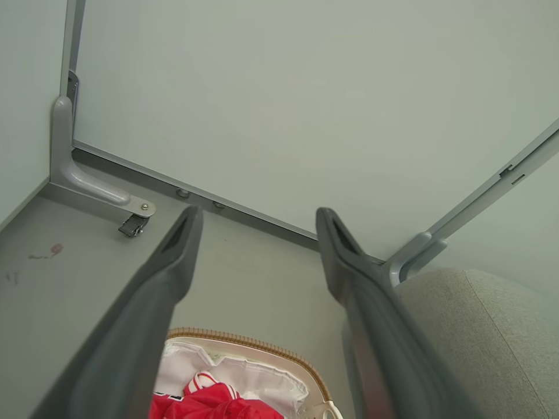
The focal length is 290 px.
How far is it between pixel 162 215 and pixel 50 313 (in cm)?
32.5

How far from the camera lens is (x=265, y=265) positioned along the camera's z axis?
770mm

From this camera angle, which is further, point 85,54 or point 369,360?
point 85,54

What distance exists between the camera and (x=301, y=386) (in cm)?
46.1

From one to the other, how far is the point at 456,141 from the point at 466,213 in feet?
0.83

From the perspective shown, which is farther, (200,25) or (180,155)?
(180,155)

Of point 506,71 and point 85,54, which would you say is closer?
point 85,54

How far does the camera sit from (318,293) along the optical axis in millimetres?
806

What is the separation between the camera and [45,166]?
47.0cm

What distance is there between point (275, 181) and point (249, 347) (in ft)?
1.30

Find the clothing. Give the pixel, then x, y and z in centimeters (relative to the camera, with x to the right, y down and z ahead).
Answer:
[216,404], at (-8.6, 26.9, 38.6)

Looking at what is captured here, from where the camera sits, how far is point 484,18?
501 mm

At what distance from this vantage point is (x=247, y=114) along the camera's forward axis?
593 mm

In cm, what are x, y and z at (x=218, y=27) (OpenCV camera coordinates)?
(-10.7, -32.7, 48.0)

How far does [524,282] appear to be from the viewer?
1063 millimetres

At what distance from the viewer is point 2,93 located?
295 millimetres

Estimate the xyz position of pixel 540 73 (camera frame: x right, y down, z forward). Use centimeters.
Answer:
(52.0, -27.1, 57.5)

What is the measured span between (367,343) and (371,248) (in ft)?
2.88

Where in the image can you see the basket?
(250, 343)
